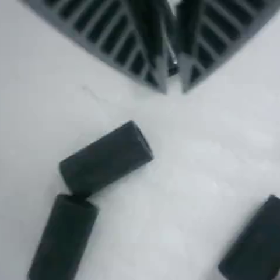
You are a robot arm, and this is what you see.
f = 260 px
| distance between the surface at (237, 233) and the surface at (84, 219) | 4.9 inches |
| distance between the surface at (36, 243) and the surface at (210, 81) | 7.8 inches |
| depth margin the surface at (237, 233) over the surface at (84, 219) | 1.2 inches |
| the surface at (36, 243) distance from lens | 8.8 inches |
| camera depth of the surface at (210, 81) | 8.7 inches |
